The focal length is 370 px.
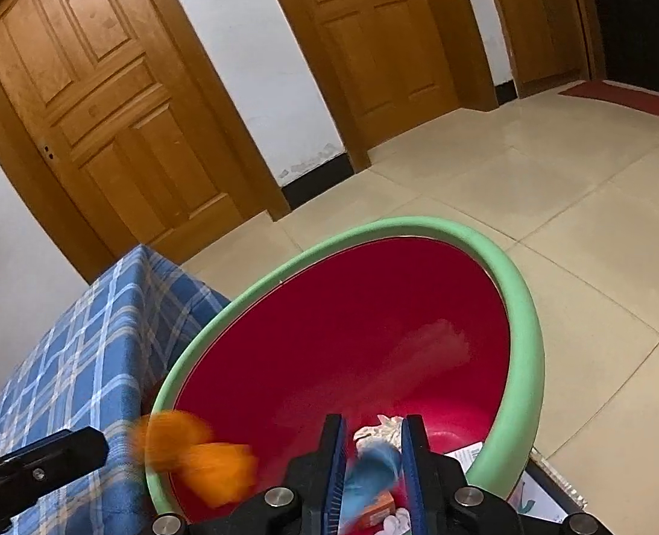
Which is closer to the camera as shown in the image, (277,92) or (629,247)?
(629,247)

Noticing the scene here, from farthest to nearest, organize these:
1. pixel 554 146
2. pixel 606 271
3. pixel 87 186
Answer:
pixel 87 186 → pixel 554 146 → pixel 606 271

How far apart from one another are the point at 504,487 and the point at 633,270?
0.92m

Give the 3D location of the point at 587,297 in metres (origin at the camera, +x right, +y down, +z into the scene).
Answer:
(0.600, 0.050, 0.721)

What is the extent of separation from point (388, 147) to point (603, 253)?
1.29m

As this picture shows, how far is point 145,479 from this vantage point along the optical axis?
0.571ft

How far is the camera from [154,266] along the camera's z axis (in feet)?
1.50

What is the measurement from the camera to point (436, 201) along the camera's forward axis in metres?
1.30

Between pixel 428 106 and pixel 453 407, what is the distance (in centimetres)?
199.1

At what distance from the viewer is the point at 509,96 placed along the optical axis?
6.113 feet

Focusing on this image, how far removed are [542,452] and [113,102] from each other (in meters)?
1.96

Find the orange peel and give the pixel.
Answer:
(197,459)

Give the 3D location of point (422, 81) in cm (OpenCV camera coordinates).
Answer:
(48.0, -107.4, 187.5)

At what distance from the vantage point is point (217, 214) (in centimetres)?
179.5

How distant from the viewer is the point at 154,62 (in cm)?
137.0

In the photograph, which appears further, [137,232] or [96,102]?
[137,232]

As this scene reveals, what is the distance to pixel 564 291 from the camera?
0.77 metres

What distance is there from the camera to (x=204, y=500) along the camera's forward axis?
0.593ft
